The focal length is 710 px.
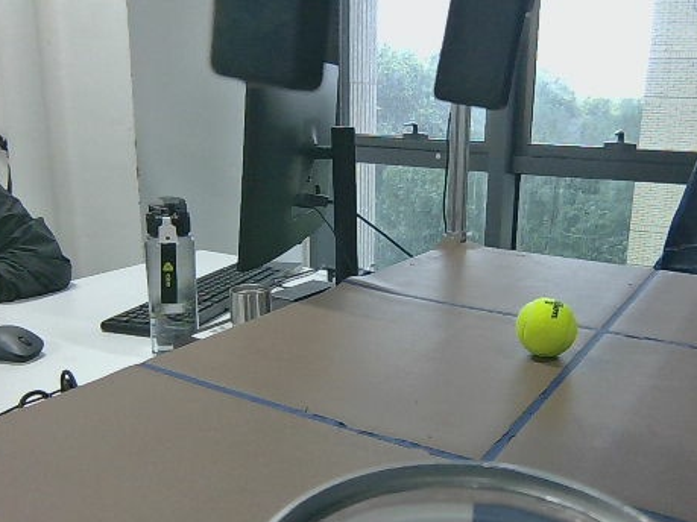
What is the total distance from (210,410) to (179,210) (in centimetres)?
44.3

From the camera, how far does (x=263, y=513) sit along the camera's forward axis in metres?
0.49

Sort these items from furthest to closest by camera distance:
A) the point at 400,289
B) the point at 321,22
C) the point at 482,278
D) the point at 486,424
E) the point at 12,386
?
the point at 482,278
the point at 400,289
the point at 12,386
the point at 486,424
the point at 321,22

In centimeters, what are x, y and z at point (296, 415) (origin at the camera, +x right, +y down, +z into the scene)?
(-4.7, 14.1, 64.7)

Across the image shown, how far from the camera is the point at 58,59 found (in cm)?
240.8

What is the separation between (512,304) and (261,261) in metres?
0.38

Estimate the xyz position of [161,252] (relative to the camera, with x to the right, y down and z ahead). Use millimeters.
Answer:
(-261, -11, 1013)

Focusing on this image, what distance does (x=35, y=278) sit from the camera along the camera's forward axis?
1.40 m

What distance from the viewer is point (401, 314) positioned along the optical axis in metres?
0.94

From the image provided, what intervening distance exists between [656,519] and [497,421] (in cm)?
17.6

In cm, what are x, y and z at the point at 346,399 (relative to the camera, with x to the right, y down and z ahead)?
(-0.1, 13.4, 68.0)

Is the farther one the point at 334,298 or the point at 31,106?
the point at 31,106

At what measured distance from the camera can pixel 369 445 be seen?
0.59 meters

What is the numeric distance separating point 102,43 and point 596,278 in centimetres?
181.2

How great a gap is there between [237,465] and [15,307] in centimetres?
92.7

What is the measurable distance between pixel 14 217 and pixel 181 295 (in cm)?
60.1

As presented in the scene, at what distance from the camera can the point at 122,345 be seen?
3.692ft

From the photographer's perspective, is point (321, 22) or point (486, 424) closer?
point (321, 22)

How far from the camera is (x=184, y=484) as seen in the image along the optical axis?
0.53 m

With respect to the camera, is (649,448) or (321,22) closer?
(321,22)

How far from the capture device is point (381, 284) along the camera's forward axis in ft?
3.61

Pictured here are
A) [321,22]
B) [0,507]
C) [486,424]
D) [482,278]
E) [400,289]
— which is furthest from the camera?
[482,278]

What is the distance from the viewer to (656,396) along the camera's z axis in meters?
0.68
